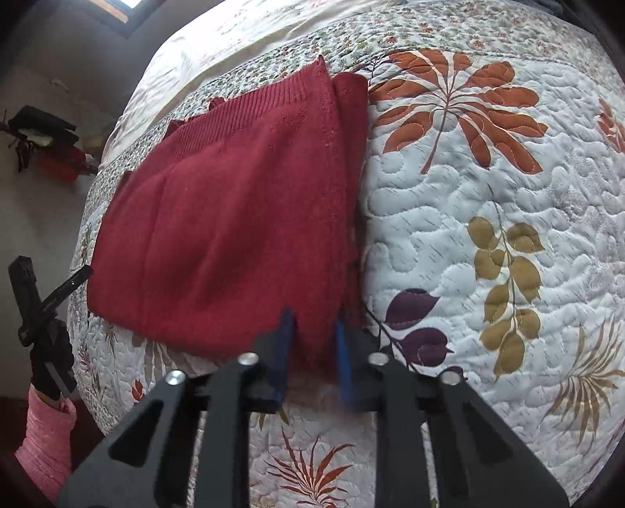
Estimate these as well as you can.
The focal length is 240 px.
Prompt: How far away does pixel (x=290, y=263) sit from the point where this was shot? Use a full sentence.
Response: The distance from the camera to pixel (x=290, y=263) is 15.3 centimeters.

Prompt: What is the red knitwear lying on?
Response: The red knitwear is on a white quilt with a leaf pattern.

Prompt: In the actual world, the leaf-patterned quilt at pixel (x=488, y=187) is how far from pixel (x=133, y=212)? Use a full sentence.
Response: The Euclidean distance from the leaf-patterned quilt at pixel (x=488, y=187) to pixel (x=133, y=212) measures 40.2 centimeters.

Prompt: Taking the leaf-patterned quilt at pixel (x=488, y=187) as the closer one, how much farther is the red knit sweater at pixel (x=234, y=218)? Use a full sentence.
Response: From the camera, the red knit sweater at pixel (x=234, y=218) is more distant than the leaf-patterned quilt at pixel (x=488, y=187) by 6.0 centimeters.

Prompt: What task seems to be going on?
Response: Folding a garment

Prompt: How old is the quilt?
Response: Can't tell from the photo

